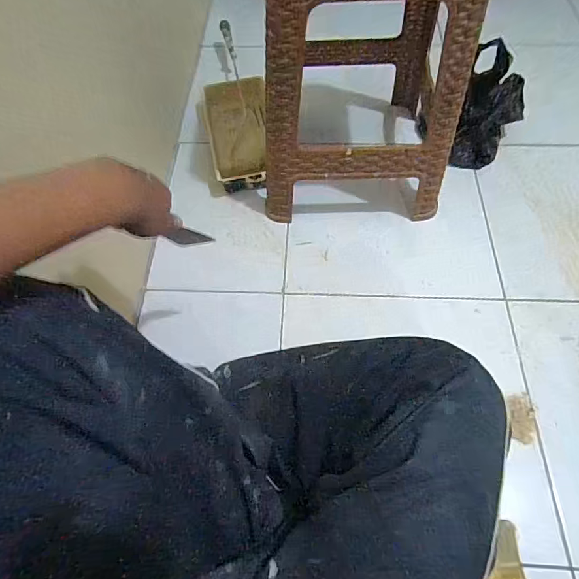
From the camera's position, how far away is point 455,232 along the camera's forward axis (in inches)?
32.23

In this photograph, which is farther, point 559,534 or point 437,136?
point 437,136

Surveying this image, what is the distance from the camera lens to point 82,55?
0.91 metres

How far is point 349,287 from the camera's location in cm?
76.1

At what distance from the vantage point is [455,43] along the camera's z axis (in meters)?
0.55

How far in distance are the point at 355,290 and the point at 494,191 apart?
0.39m

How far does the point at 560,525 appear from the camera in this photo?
57.0 centimetres

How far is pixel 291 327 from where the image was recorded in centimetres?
72.9

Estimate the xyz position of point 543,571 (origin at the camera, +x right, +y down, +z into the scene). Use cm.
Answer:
(34.3, 38.1, 55.1)

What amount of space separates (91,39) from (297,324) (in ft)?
2.63

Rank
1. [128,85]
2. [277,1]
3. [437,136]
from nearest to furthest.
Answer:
[277,1], [437,136], [128,85]

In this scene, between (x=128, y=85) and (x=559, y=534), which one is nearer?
(x=559, y=534)

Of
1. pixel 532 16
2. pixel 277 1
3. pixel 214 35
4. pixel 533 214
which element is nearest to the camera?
pixel 277 1

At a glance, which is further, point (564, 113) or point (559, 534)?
point (564, 113)

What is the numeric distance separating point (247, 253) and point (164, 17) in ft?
2.39

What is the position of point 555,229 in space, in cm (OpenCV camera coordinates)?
(52.6, -11.9, 80.5)

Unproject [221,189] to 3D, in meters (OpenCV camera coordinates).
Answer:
(-0.140, -0.205, 0.838)

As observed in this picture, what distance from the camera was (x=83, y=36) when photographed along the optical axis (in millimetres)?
906

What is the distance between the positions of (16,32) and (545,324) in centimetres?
113.5

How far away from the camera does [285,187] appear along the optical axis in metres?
0.75

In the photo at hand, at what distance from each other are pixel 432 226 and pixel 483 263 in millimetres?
123

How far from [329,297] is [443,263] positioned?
23.4 centimetres

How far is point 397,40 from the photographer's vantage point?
0.85 m
